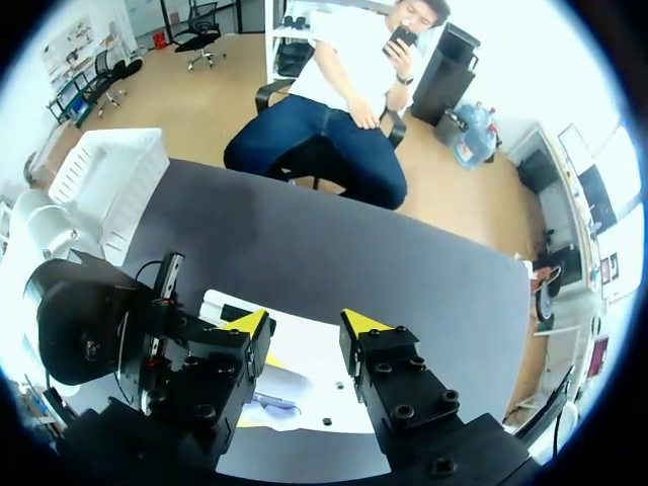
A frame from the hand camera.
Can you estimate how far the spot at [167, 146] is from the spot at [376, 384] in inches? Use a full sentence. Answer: The estimated distance from the spot at [167, 146] to the spot at [376, 384] is 70.2in.
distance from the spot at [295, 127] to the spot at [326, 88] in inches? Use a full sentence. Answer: The segment joining the spot at [295, 127] and the spot at [326, 88] has a length of 8.2in.
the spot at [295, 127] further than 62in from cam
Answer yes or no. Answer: no
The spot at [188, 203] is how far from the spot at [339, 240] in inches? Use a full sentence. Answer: The distance of the spot at [339, 240] from the spot at [188, 203] is about 9.5in.
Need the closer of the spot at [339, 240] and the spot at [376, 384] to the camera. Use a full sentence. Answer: In this photo, of the spot at [339, 240] and the spot at [376, 384], the one closer to the camera is the spot at [376, 384].
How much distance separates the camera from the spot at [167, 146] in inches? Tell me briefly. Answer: The spot at [167, 146] sits 49.0in from the camera.
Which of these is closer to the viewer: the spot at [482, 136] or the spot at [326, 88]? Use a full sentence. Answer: Of the spot at [482, 136] and the spot at [326, 88], nearest the camera position is the spot at [326, 88].
